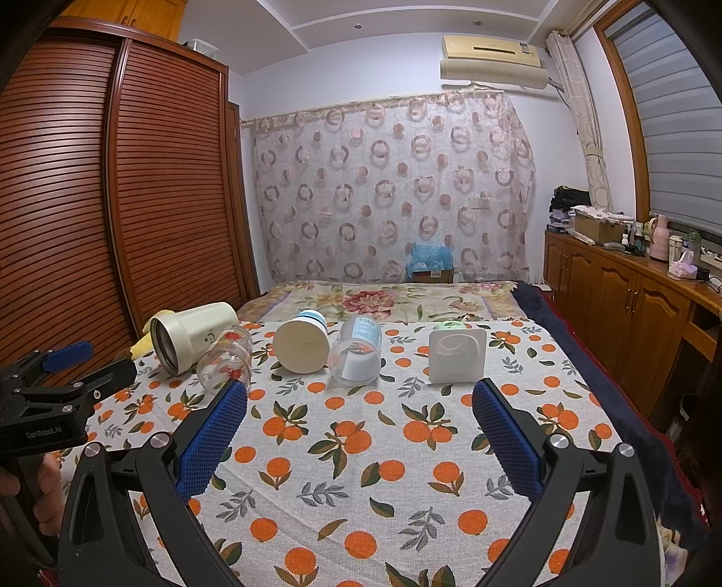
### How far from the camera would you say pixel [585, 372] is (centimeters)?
~63.0 cm

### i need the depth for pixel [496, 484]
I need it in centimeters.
~15.9 cm

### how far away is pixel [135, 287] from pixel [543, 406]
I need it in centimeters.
~113.4 cm

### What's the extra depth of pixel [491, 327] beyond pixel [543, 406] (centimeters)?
~17.7 cm

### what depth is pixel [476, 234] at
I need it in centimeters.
~197.8 cm

